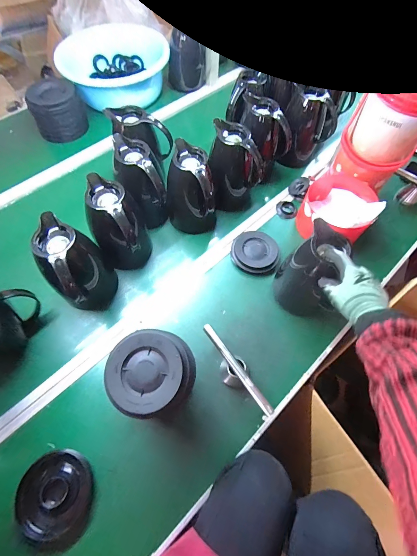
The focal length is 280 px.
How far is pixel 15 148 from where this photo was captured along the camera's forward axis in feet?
2.966

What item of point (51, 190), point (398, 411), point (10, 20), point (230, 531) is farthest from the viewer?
point (10, 20)

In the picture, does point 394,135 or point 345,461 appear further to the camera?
point 394,135

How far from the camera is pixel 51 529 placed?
45.5cm

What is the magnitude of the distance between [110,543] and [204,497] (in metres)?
0.169

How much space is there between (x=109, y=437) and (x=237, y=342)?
0.313m

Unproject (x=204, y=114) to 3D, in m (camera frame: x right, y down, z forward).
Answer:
(-0.015, -0.605, 1.019)

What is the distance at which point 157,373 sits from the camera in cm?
39.6

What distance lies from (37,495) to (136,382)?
312 millimetres

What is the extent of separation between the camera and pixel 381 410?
0.958 feet

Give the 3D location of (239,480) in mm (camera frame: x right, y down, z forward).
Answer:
(52, 336, 458)

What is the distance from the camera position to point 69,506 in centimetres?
47.7

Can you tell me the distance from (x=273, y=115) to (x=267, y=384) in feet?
2.132

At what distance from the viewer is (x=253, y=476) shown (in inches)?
18.05

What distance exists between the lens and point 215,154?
2.208 ft

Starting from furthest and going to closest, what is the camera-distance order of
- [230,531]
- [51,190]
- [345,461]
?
[51,190] > [345,461] > [230,531]

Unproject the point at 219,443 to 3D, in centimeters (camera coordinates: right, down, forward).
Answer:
(2.2, 32.7, 54.6)

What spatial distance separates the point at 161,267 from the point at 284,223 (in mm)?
367

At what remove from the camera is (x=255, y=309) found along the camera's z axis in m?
0.646

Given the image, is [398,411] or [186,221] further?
[186,221]

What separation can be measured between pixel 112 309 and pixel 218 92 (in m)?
0.877

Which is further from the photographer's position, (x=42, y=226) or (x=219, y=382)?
(x=219, y=382)

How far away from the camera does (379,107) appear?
0.613m
